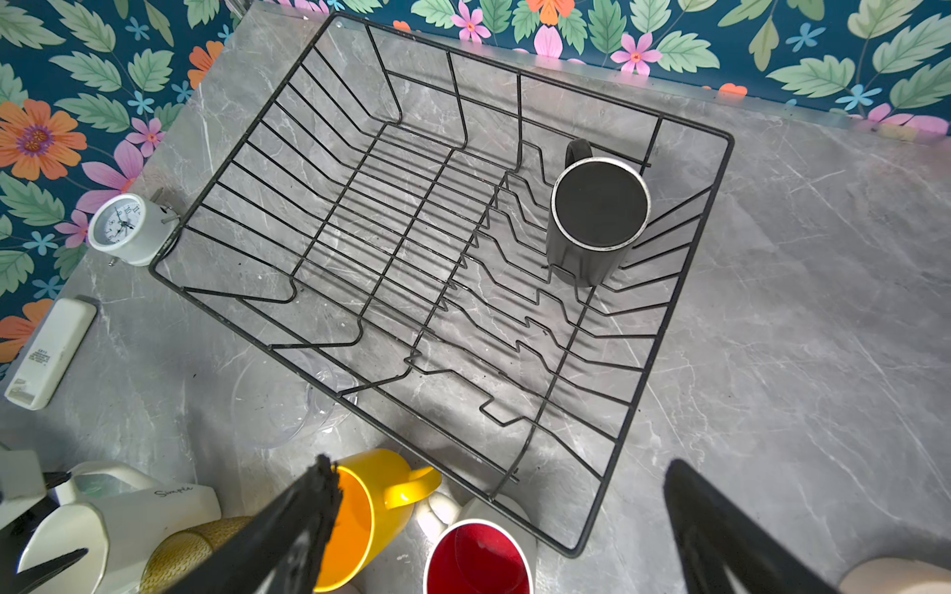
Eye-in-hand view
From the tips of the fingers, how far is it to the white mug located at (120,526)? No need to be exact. Approximately 15 inches
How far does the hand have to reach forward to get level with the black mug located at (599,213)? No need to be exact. Approximately 8 inches
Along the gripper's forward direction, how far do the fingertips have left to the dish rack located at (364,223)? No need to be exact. Approximately 14 inches
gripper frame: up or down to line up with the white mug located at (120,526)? Down
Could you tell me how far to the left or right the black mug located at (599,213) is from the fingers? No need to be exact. Right by 3 inches
